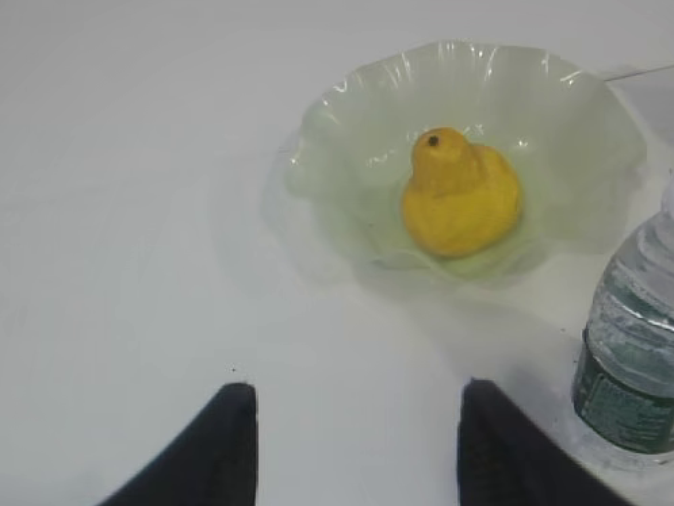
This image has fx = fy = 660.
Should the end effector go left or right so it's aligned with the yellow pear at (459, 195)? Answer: Right
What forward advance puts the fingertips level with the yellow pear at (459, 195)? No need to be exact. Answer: 28 centimeters
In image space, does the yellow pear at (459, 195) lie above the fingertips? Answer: Yes
